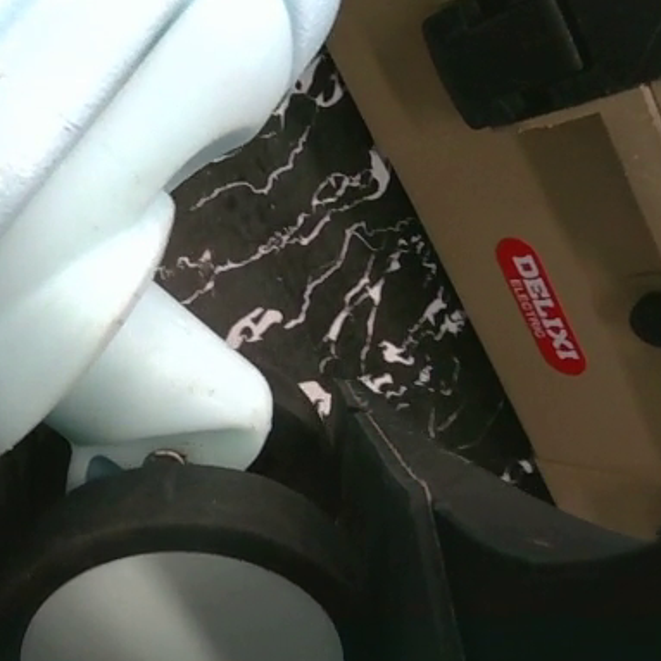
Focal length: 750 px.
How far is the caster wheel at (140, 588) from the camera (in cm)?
9.8
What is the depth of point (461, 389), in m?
0.426
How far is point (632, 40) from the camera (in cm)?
23.0
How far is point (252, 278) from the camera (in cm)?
36.6
